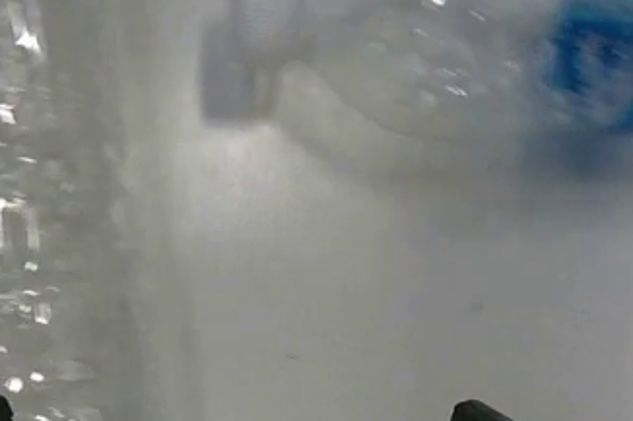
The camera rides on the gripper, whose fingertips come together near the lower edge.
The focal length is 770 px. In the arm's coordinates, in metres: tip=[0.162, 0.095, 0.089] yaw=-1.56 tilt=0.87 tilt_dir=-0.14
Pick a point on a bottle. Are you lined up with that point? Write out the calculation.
Bottle: at (630, 28)
Spot straight below the gripper: (190, 378)
Error right in the picture ≈ 0.111 m
Error up in the picture ≈ 0.096 m
Picture right, in the arm's axes = (cos(yaw), sin(yaw)) = (cos(-1.56), sin(-1.56)) = (0.011, -1.000)
Picture up, in the arm's axes = (-sin(yaw), cos(yaw)) = (1.000, 0.011)
Move = error right × picture right + error up × picture up = 0.111 × (0.011, -1.000) + 0.096 × (1.000, 0.011) = (0.097, -0.110) m
Goal = tip + move = (0.162, 0.095) + (0.097, -0.110) = (0.259, -0.015) m
Length of the move = √(0.097² + (-0.110)²) = 0.147 m
Lined up (within 0.02 m)? 0.147 ≥ 0.02, so no
